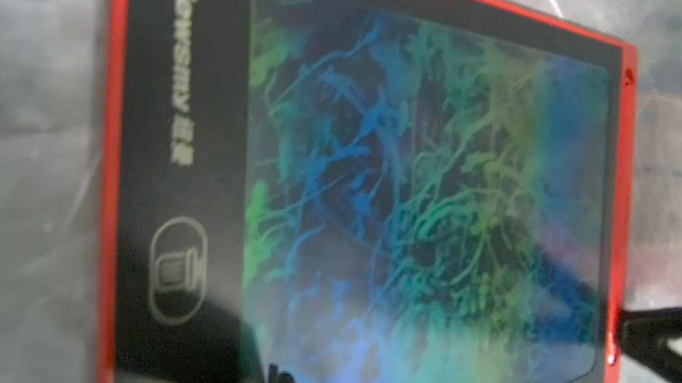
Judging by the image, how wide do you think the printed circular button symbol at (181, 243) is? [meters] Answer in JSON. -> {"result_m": 0.012}
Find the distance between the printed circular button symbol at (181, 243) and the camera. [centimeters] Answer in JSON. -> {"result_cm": 8.7}
